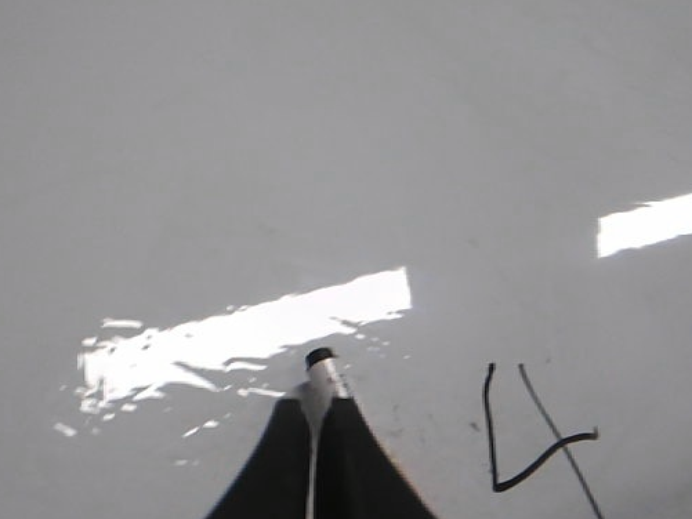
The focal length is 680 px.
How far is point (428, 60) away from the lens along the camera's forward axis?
0.444 m

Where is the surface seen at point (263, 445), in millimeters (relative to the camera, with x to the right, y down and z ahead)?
(-11, 25, 92)

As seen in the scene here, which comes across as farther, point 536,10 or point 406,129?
point 536,10

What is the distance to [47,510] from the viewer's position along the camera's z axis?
9.65 inches

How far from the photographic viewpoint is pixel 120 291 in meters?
0.299

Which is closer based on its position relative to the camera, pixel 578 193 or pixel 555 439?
pixel 555 439

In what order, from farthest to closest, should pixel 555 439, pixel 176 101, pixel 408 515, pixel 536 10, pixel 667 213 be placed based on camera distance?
pixel 536 10 → pixel 667 213 → pixel 176 101 → pixel 555 439 → pixel 408 515

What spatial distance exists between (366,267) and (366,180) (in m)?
0.057

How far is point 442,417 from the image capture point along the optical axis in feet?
0.999

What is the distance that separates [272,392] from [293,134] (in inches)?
6.03

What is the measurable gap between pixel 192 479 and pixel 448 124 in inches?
10.05

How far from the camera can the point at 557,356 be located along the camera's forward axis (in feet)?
1.111

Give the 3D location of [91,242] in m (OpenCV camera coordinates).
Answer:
(-0.117, -0.008, 0.309)

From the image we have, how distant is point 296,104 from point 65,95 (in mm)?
124

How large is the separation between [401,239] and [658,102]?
0.243 meters

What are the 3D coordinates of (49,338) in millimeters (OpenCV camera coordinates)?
(-124, 33, 280)

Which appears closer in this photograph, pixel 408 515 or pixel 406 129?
pixel 408 515

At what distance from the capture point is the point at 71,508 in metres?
0.247

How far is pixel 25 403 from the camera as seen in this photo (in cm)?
26.3

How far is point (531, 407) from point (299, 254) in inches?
5.11

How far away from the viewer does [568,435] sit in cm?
31.6

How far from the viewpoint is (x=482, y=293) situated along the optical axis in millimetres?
349

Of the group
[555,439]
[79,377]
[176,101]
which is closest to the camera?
[79,377]
